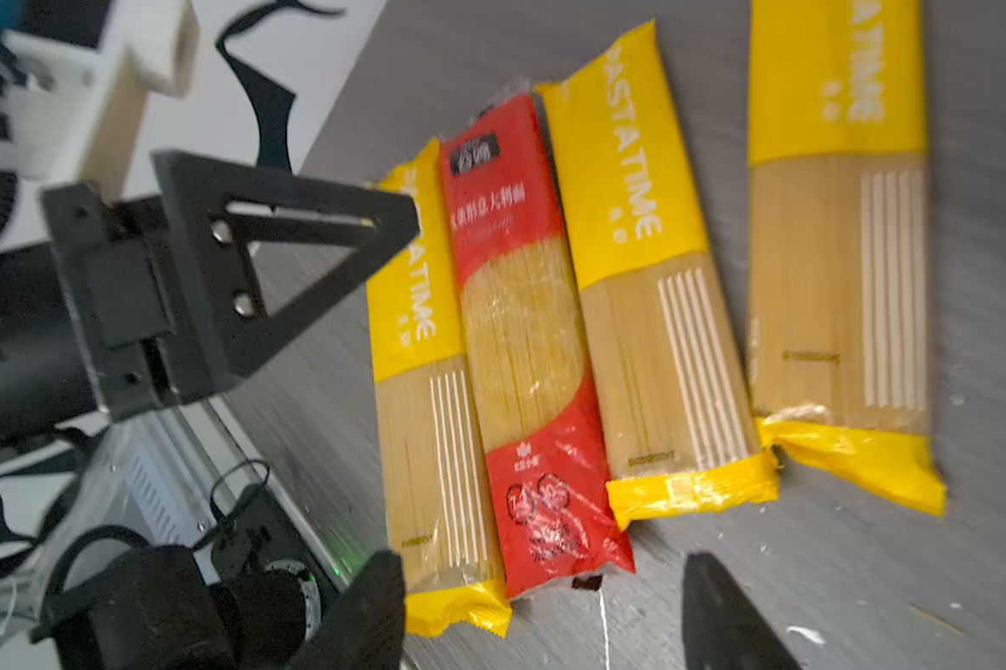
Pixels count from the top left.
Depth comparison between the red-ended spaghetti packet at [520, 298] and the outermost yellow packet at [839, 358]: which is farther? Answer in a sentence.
Of the red-ended spaghetti packet at [520, 298] and the outermost yellow packet at [839, 358], the more distant from the viewpoint is the red-ended spaghetti packet.
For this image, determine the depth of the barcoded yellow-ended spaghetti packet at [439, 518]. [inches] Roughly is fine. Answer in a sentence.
The estimated depth of the barcoded yellow-ended spaghetti packet at [439, 518] from the camera is 14 inches.
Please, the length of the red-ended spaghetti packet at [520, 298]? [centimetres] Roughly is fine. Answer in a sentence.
Judging from the image, the red-ended spaghetti packet at [520, 298] is about 28 centimetres long.
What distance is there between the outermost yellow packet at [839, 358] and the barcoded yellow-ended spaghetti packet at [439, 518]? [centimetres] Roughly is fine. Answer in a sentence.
The segment joining the outermost yellow packet at [839, 358] and the barcoded yellow-ended spaghetti packet at [439, 518] has a length of 25 centimetres.
